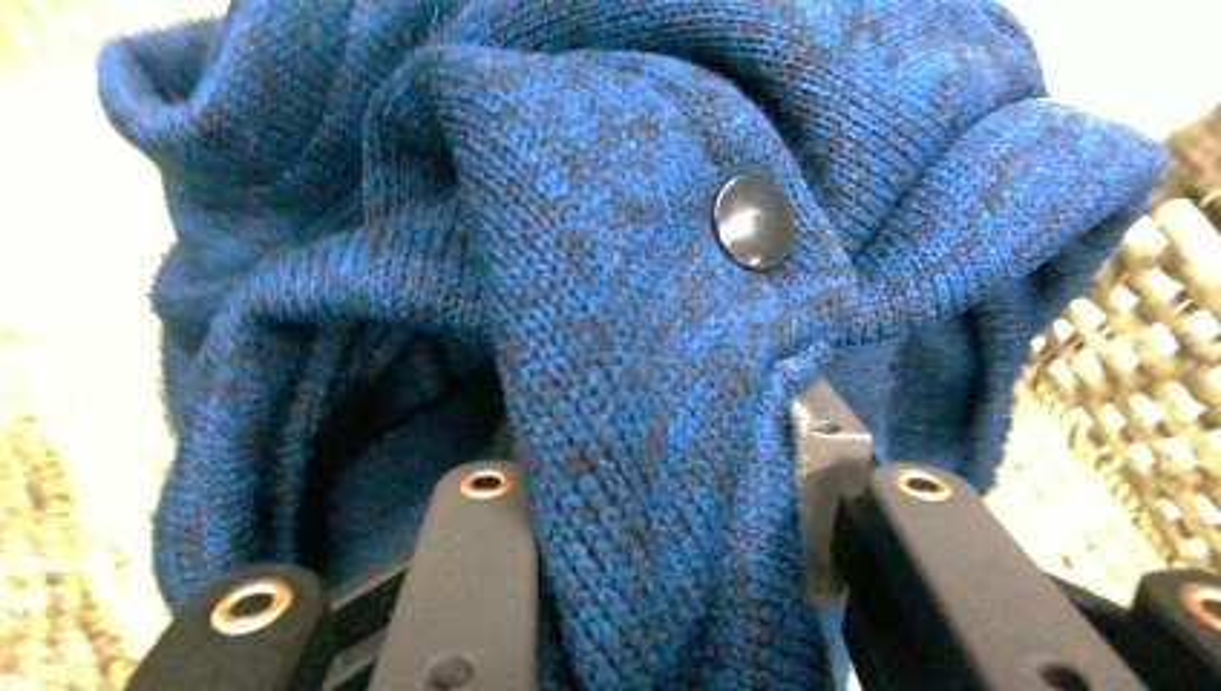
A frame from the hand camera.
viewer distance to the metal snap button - 7.6 centimeters.
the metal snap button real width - 1.0 centimeters.
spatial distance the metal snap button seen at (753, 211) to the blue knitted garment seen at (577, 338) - 2.8 centimeters.
